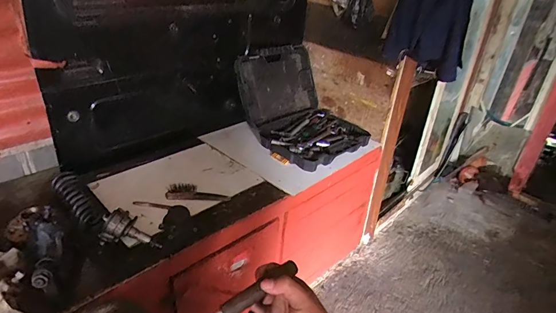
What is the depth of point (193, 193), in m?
1.159
